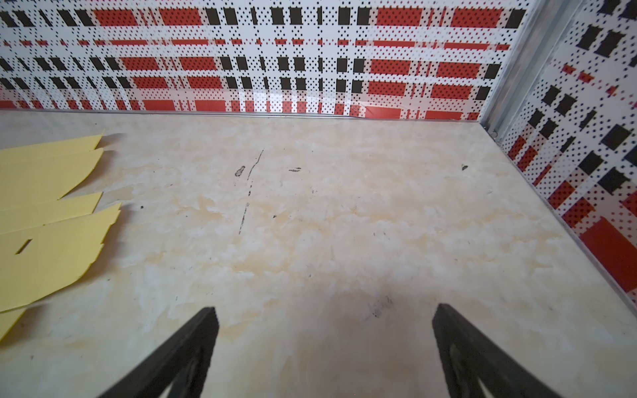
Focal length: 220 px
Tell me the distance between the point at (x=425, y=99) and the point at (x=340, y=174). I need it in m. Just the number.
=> 0.249
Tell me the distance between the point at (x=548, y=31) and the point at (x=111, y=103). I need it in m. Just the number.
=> 0.797
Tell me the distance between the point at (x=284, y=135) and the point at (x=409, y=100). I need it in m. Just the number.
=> 0.245
